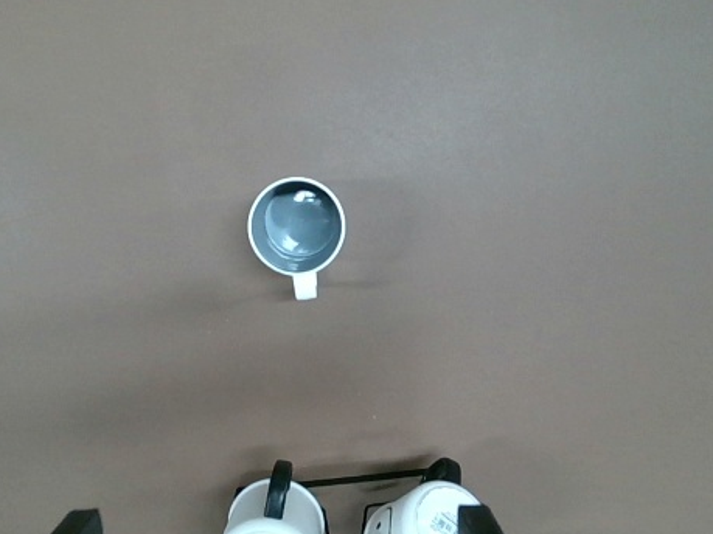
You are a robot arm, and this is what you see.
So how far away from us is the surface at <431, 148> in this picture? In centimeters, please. 59.3
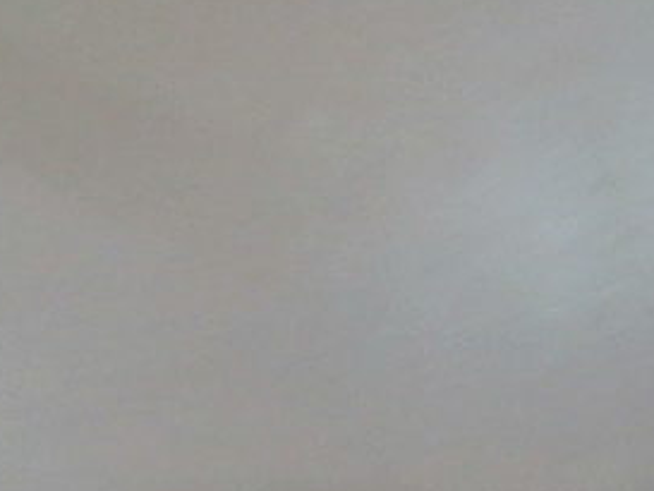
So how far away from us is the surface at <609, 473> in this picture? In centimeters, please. 48.3
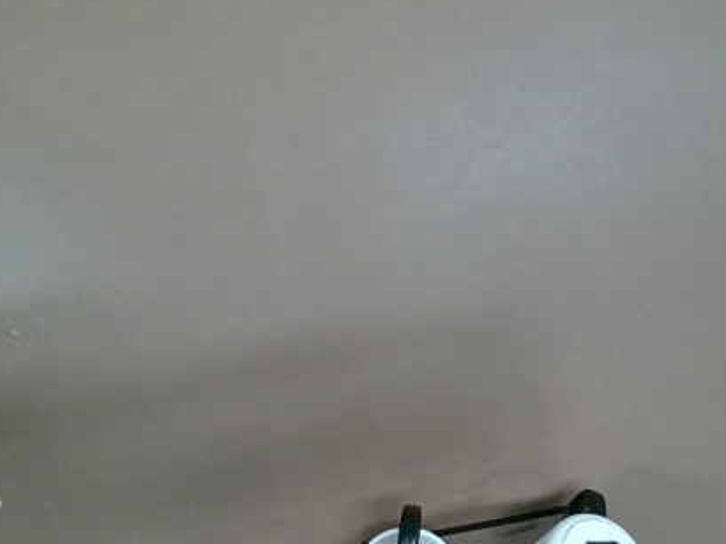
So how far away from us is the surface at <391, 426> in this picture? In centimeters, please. 64.8
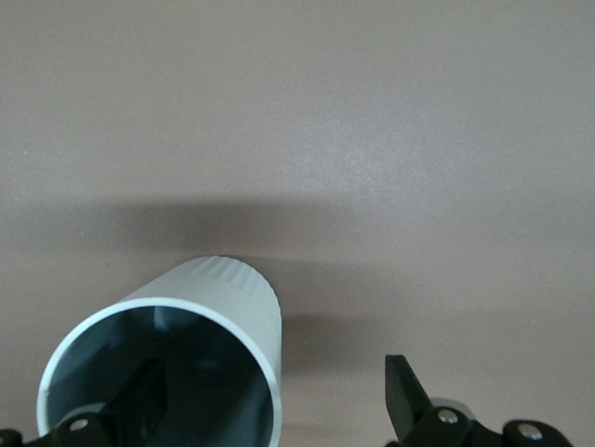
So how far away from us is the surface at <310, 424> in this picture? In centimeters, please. 22.3
